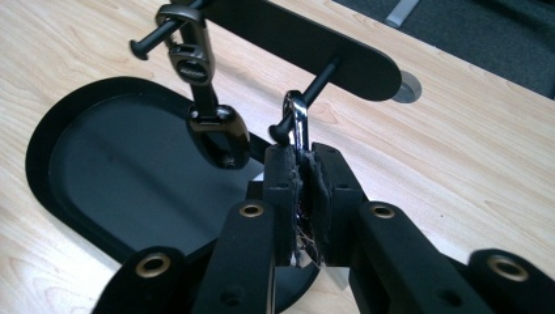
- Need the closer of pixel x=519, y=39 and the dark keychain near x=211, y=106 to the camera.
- The dark keychain near x=211, y=106 sits closer.
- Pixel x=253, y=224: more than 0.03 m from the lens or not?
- yes
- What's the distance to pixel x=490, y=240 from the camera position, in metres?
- 0.277 m or so.
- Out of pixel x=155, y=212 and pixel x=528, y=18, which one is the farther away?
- Pixel x=528, y=18, it's more distant.
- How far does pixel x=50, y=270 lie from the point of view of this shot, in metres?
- 0.249 m.
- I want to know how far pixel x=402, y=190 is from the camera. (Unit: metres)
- Approximately 0.293 m.
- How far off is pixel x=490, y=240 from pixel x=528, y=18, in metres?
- It's about 1.656 m.
